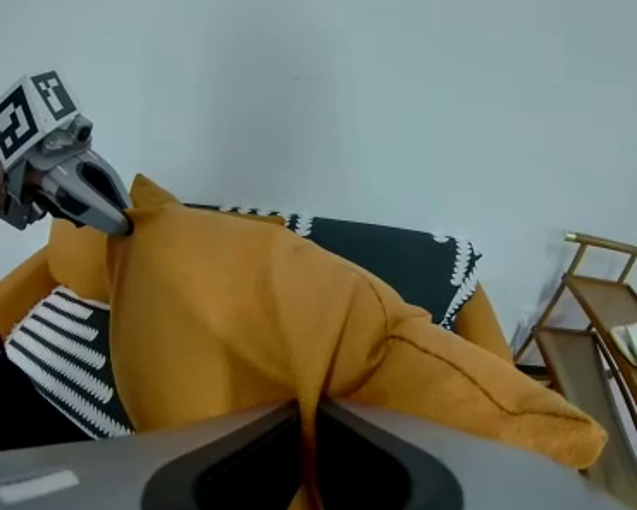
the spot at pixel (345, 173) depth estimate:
28 in
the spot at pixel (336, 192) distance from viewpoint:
29 in
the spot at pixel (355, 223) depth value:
31 in
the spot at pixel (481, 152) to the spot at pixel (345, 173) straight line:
15 in
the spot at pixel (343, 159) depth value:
27 in
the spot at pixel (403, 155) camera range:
26 in
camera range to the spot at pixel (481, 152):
24 in
